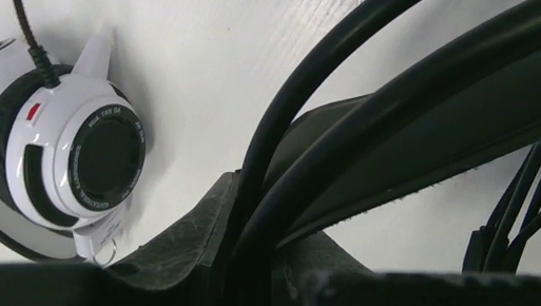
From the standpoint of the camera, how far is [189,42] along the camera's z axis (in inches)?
11.20

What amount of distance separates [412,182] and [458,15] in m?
0.166

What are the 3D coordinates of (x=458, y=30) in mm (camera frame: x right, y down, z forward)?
(95, -62, 226)

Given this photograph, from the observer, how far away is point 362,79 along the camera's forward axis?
0.256 metres

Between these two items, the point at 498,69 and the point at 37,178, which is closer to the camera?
the point at 498,69

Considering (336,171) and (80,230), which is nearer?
(336,171)

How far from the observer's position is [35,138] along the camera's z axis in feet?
0.806

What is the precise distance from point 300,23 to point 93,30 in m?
0.147

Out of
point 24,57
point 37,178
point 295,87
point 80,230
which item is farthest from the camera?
point 80,230

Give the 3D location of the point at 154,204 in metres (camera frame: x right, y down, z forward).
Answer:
(-0.090, 0.039, 0.358)

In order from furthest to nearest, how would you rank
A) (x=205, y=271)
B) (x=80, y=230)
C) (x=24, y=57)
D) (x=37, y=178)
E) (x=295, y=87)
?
(x=80, y=230)
(x=24, y=57)
(x=37, y=178)
(x=295, y=87)
(x=205, y=271)

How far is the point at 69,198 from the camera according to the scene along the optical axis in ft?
0.858

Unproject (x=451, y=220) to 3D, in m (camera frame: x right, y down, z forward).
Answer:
(0.109, 0.040, 0.274)

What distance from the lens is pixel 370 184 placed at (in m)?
0.093

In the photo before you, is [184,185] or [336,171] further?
[184,185]

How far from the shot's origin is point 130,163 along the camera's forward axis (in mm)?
298

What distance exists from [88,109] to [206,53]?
78 mm

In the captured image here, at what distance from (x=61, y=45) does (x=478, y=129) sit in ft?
1.017

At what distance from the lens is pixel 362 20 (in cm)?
9.8

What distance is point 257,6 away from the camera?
0.258 meters

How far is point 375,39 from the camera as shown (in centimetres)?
24.3

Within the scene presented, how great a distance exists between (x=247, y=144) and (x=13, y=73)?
147 mm
